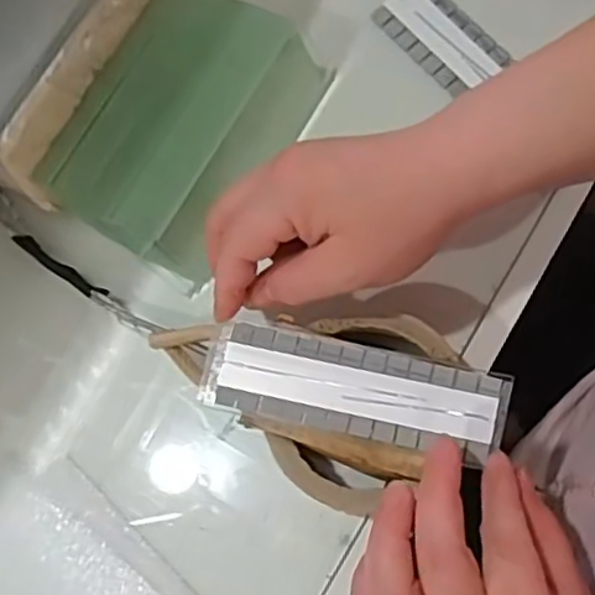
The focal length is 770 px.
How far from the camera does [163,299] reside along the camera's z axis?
0.418 metres

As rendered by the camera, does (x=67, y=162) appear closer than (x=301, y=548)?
No

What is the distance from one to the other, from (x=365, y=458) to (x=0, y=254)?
9.20 inches

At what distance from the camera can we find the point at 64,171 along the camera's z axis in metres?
0.410

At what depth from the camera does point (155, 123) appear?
412 millimetres

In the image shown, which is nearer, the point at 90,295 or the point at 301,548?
the point at 301,548

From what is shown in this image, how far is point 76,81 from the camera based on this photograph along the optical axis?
0.402 meters

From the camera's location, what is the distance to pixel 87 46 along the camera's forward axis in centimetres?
39.8

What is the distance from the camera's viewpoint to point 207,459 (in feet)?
1.273

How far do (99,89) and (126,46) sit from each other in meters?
0.028

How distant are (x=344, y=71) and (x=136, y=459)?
242 millimetres

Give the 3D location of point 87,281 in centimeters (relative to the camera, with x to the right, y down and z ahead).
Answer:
(-11.2, -0.7, 42.5)

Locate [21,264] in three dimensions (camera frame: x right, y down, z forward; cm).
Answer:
(-14.8, -1.6, 43.0)

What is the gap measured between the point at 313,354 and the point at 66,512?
0.151 m

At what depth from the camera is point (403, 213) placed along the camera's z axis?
309 millimetres

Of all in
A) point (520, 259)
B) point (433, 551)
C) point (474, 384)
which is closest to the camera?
point (433, 551)

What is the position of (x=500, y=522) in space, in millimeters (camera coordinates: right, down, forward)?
(83, 92, 300)

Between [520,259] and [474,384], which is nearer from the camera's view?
[474,384]

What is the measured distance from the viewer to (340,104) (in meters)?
0.444

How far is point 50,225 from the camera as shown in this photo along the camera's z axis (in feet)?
1.428

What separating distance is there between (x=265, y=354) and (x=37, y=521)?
0.478 ft

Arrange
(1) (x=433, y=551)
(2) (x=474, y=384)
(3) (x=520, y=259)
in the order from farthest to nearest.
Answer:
(3) (x=520, y=259)
(2) (x=474, y=384)
(1) (x=433, y=551)

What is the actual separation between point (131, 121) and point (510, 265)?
211 mm
